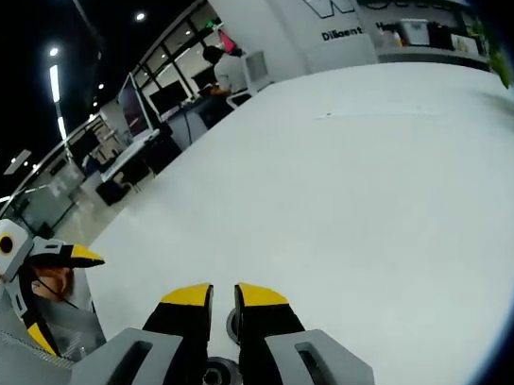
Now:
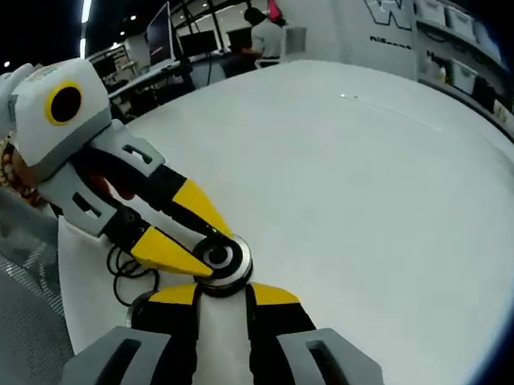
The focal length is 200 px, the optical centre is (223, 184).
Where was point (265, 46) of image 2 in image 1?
[231, 83]
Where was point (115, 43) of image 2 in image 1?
[91, 115]
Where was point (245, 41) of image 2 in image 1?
[211, 81]
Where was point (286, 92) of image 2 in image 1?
[264, 131]
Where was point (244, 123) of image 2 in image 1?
[234, 180]
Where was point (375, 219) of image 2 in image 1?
[370, 240]
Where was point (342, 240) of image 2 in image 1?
[344, 270]
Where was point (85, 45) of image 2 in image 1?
[64, 123]
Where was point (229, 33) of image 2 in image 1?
[194, 78]
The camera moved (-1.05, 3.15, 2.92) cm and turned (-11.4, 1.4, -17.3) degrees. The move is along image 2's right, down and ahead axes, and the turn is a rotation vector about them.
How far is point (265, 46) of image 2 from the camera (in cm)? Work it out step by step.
Same point in image 1: (231, 83)
Lens distortion: too large to triangulate
Depth ~ 157.8 cm
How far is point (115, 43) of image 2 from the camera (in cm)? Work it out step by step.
Same point in image 1: (91, 115)
Lens distortion: too large to triangulate
Depth ~ 355.5 cm
